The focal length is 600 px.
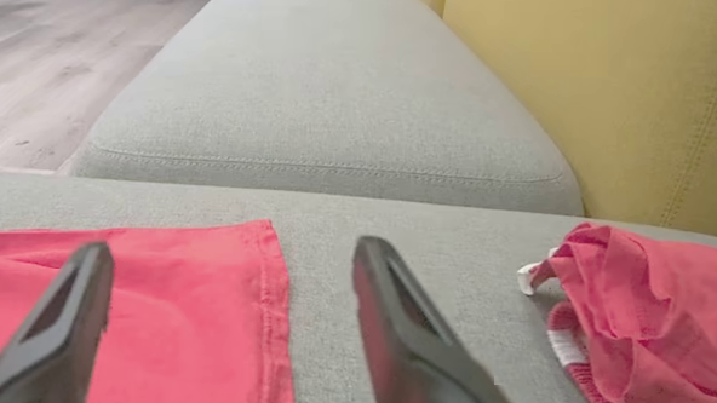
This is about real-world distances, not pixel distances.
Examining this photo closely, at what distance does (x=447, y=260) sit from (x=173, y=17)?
2747mm

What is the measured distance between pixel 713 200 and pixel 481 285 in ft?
1.073

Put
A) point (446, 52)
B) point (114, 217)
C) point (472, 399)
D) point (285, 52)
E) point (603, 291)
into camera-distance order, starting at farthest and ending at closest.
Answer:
point (446, 52)
point (285, 52)
point (114, 217)
point (603, 291)
point (472, 399)

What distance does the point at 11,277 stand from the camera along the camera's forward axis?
279 millimetres

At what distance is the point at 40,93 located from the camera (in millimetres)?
1682

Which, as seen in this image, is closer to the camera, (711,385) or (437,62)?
(711,385)

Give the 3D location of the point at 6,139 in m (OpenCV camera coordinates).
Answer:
(-0.881, -0.160, 1.364)

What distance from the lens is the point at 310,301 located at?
32.2 cm

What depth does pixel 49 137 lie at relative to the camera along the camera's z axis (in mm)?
1405

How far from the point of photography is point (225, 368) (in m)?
0.252

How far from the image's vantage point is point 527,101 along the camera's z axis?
0.904m

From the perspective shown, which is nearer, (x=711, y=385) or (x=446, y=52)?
(x=711, y=385)

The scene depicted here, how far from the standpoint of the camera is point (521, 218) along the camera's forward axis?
1.594 ft

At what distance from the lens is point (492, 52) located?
1.106m

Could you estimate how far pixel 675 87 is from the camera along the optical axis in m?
0.594

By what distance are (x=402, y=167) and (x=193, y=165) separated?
0.211 meters

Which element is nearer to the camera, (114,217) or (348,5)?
(114,217)

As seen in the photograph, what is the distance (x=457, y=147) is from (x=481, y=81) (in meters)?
0.237

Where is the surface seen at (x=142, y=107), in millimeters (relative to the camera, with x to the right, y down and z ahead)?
(-248, -111, 659)

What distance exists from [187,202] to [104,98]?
1.460 m

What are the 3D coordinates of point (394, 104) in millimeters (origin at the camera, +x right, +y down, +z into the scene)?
(38, -111, 709)

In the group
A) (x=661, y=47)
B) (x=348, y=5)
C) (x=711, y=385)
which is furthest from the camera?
(x=348, y=5)

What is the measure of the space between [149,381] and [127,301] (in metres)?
0.050
